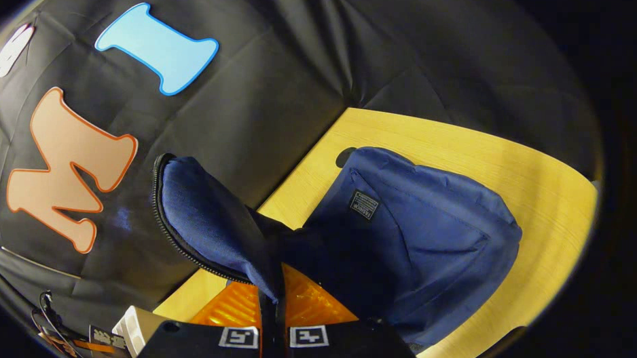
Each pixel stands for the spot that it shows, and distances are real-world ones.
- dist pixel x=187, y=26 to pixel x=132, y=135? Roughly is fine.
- 11 in
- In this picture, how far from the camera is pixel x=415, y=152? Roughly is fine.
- 14 in
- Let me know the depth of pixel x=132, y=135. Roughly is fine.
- 11 in
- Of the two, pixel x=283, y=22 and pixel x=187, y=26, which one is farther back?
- pixel x=283, y=22
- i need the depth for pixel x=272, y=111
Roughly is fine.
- 18 in
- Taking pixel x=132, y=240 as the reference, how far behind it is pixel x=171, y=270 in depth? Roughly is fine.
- 4 in
